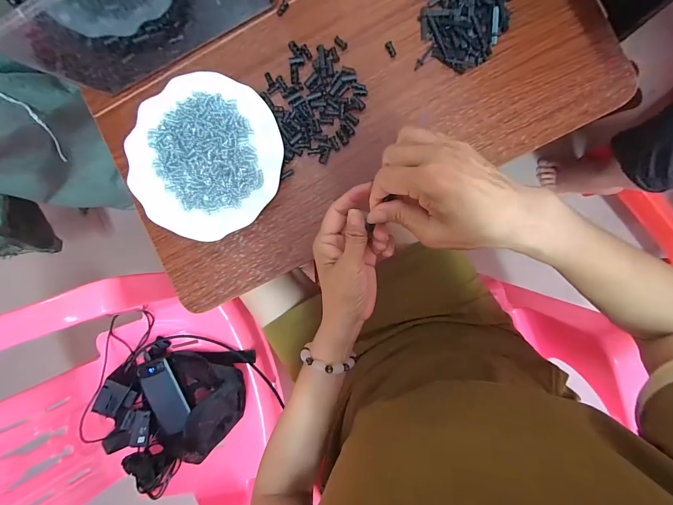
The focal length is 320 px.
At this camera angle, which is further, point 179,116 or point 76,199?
point 76,199

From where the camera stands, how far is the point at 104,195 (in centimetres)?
66.4

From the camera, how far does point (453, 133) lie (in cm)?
36.9

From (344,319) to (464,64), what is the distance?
12.27 inches

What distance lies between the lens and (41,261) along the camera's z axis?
78.8cm

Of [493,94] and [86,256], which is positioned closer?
[493,94]

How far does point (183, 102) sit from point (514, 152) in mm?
384

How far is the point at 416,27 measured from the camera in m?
0.366

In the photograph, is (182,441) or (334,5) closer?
(334,5)

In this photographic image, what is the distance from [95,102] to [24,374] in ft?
2.527

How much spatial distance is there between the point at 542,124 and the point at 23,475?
35.60 inches

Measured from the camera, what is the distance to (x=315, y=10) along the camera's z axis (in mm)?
377

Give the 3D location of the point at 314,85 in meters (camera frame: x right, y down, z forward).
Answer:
(-0.026, -0.196, 0.373)

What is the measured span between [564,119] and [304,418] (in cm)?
42.7

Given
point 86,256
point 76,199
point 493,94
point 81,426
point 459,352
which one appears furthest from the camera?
point 86,256

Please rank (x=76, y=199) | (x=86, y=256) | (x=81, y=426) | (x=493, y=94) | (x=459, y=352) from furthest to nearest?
(x=86, y=256)
(x=76, y=199)
(x=81, y=426)
(x=459, y=352)
(x=493, y=94)

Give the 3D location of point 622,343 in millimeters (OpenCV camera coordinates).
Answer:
(330, 105, 368)

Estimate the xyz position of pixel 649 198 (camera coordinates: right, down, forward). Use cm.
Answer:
(66.8, -11.6, 68.1)

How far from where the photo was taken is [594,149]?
0.790 metres

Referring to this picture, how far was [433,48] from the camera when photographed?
0.363m

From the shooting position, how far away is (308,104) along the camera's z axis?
0.374 metres

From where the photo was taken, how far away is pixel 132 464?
587 mm

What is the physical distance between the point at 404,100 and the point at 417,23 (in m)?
0.085
